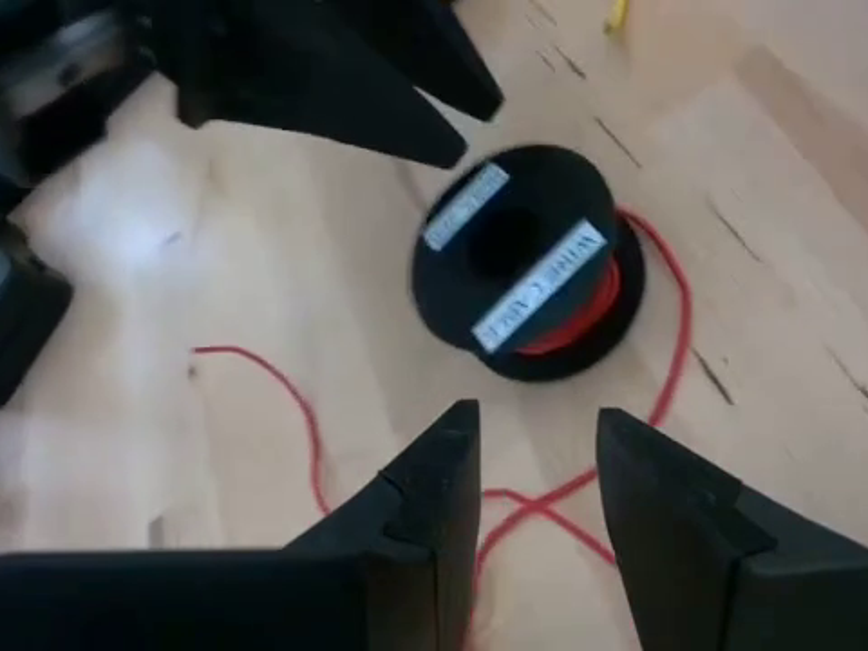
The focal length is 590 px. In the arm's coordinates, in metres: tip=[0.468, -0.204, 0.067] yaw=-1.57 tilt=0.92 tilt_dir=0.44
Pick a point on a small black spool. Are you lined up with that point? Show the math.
Small black spool: pixel (527, 207)
Where the gripper would land, going straight down: (643, 488)
Error right in the image ≈ -0.016 m
Error up in the image ≈ 0.077 m
Image right, in the arm's axes = (cos(yaw), sin(yaw)) = (cos(-1.57), sin(-1.57)) = (0.001, -1.000)
Image up, in the arm's axes = (-sin(yaw), cos(yaw)) = (1.000, 0.001)
Move = error right * image right + error up * image up = -0.016 * (0.001, -1.000) + 0.077 * (1.000, 0.001) = (0.077, 0.016) m
New position = tip + move = (0.468, -0.204) + (0.077, 0.016) = (0.545, -0.188) m
Distance to move = sqrt(0.077^2 + 0.016^2) = 0.079 m
Lined up (within 0.02 m)? 0.079 >= 0.02, so no
